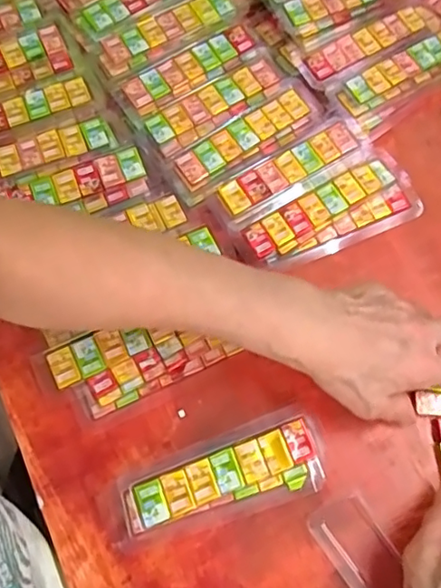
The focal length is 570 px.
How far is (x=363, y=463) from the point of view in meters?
0.408

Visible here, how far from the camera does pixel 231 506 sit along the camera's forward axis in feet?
1.269

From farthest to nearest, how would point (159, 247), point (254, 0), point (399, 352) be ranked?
point (254, 0) > point (399, 352) > point (159, 247)

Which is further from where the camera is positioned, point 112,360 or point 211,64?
point 211,64

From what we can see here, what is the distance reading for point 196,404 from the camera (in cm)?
41.9

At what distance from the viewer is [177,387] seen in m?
0.417

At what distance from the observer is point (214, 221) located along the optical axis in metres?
0.446

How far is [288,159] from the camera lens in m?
0.445

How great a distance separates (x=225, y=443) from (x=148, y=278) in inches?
5.39

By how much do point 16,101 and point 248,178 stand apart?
0.201 m

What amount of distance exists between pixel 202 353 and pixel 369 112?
0.257 meters

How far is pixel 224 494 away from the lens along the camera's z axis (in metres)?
0.378

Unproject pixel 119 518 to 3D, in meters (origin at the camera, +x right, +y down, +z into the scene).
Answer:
(-0.068, 0.152, 0.400)

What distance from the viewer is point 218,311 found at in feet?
1.071

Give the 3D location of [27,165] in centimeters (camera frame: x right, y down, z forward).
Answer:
(-15.0, -10.1, 44.1)

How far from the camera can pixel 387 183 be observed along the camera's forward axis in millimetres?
456

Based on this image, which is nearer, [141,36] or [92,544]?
[92,544]

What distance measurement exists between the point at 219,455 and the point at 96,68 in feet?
1.081

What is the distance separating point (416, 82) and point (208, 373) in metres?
0.309

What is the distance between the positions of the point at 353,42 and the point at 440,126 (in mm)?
109

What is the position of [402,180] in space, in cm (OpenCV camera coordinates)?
(15.1, -9.4, 45.9)

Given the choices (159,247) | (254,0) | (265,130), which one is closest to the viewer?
(159,247)

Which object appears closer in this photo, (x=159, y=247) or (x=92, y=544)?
(x=159, y=247)
